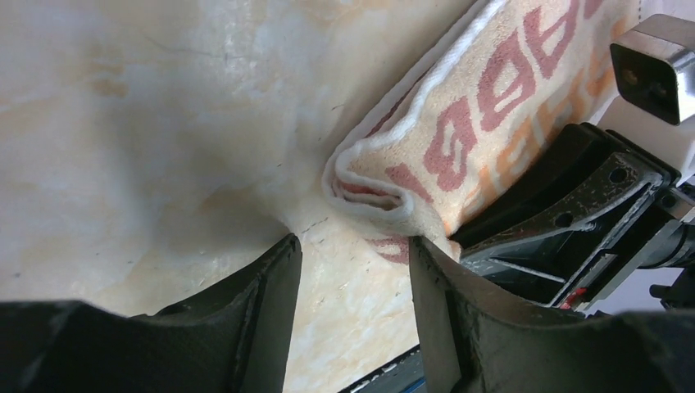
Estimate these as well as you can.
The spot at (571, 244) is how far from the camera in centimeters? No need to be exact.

20 cm

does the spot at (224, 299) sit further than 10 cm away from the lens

no

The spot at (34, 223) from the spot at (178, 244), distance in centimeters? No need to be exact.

4 cm

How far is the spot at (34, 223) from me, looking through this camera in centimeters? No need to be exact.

9 cm

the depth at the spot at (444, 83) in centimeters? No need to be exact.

14 cm

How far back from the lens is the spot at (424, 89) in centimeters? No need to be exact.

14 cm

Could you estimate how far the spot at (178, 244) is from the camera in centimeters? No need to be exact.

12 cm

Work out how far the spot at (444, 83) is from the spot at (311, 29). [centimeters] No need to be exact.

6 cm

